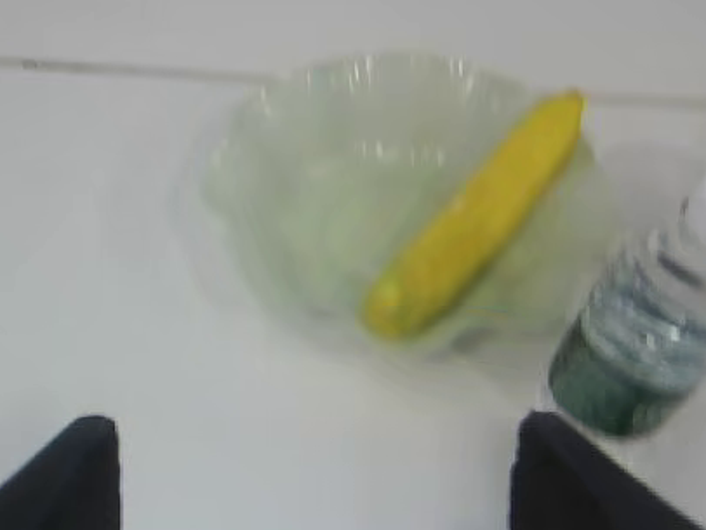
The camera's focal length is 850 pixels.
whats the distance to the bottle near x=672, y=304 from the gripper fingers
Roughly is fine. -> The gap is 0.26 metres.
